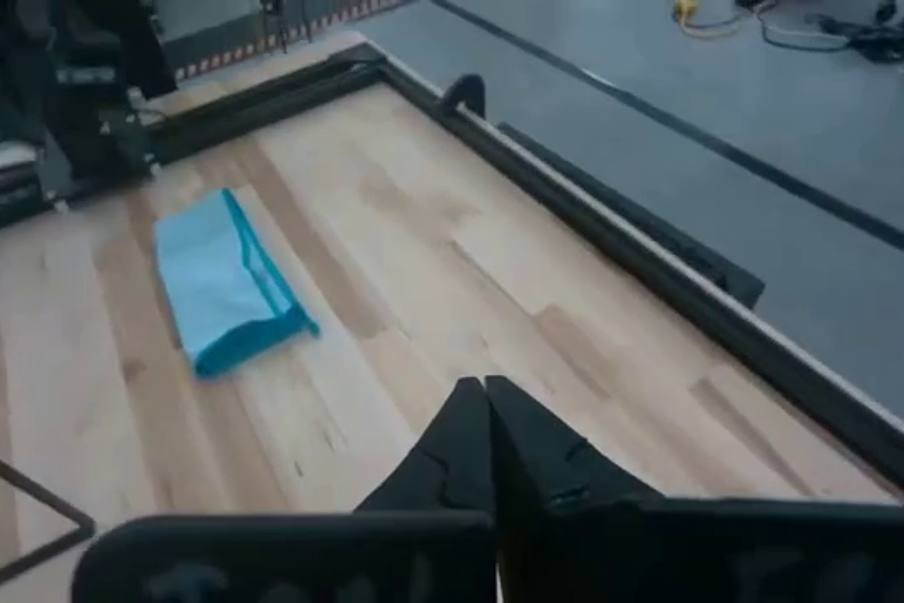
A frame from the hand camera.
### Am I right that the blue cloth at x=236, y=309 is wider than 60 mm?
yep

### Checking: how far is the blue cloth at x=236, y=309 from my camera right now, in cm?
45.6

